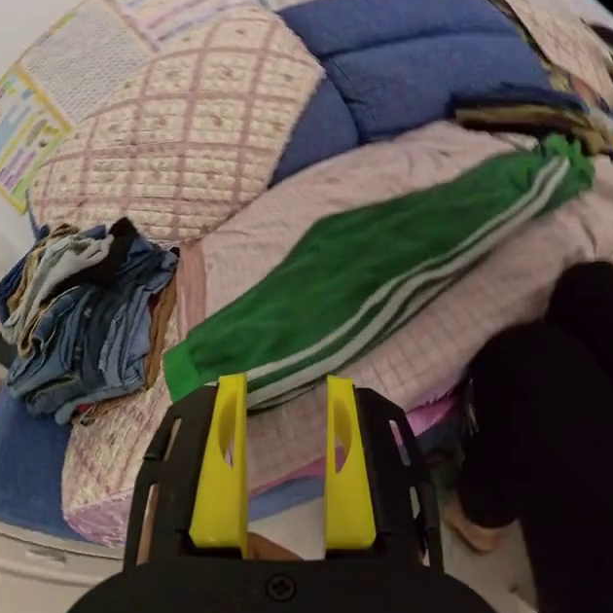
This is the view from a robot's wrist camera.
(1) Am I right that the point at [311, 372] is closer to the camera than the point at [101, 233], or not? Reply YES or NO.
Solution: YES
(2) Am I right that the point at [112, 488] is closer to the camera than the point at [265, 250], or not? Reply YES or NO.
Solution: YES
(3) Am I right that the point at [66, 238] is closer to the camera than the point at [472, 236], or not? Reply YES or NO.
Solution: NO
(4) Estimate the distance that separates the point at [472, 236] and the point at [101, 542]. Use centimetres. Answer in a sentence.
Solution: The distance from the point at [472, 236] to the point at [101, 542] is 118.5 cm.
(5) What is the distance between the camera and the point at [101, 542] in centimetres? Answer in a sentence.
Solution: From the viewpoint of this photo, the point at [101, 542] is 44.1 cm away.
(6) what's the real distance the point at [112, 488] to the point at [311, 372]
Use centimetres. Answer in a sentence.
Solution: The segment joining the point at [112, 488] and the point at [311, 372] has a length of 52.5 cm.
